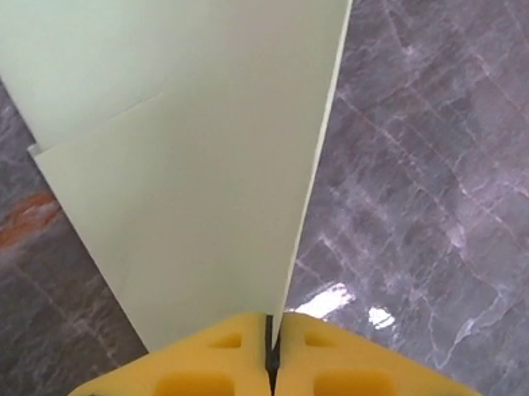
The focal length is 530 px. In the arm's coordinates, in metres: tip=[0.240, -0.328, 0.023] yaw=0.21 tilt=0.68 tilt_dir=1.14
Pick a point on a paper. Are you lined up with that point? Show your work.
Paper: pixel (178, 23)
Spot straight below the gripper: (246, 325)
Error right in the image ~ -0.014 m
Error up in the image ~ 0.059 m
Image right, in the arm's axes = (cos(yaw), sin(yaw)) = (cos(0.21), sin(0.21)) = (0.978, 0.208)
Image up, in the arm's axes = (-sin(yaw), cos(yaw)) = (-0.208, 0.978)
Move = error right * image right + error up * image up = -0.014 * (0.978, 0.208) + 0.059 * (-0.208, 0.978) = (-0.026, 0.055) m
New position = tip + move = (0.240, -0.328) + (-0.026, 0.055) = (0.214, -0.273) m
Length of the move = sqrt((-0.026)**2 + 0.055**2) = 0.061 m
Lined up (within 0.02 m)? 0.061 >= 0.02, so no
